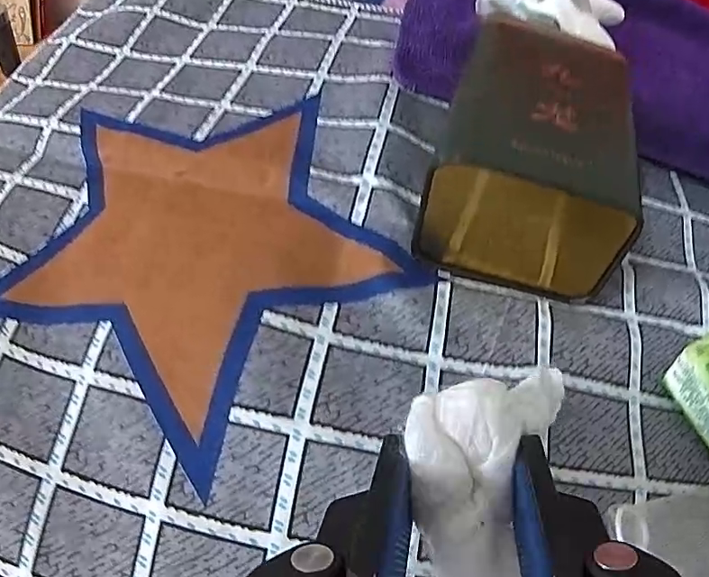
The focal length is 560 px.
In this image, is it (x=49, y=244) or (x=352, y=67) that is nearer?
(x=49, y=244)

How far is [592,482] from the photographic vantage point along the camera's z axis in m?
0.178

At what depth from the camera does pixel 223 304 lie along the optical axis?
0.211 metres

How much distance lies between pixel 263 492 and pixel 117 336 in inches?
3.23

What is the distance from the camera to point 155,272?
0.216 metres

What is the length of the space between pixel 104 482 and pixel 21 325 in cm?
7.5

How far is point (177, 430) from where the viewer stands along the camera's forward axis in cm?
18.3

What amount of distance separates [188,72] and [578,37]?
0.693ft

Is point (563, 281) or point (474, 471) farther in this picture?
point (563, 281)

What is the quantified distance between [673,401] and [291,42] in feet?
0.933

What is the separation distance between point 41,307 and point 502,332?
189 mm

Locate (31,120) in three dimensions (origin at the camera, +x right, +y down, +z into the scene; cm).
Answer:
(-18.1, -9.1, 25.7)

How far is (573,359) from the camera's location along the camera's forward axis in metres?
0.207

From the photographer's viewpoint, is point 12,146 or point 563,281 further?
point 12,146

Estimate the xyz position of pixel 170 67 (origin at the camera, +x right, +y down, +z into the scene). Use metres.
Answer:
(-0.111, -0.127, 0.293)

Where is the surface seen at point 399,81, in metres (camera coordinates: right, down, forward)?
(0.022, -0.113, 0.290)

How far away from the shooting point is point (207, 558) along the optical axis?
16.1cm

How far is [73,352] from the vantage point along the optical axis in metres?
0.195

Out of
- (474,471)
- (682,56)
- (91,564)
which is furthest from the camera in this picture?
(682,56)

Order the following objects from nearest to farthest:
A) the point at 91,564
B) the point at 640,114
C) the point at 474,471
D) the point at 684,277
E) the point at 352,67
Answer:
the point at 474,471 → the point at 91,564 → the point at 684,277 → the point at 640,114 → the point at 352,67

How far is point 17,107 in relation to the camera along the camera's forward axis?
0.859 ft

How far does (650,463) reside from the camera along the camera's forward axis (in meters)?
0.185

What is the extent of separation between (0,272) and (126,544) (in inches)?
5.04
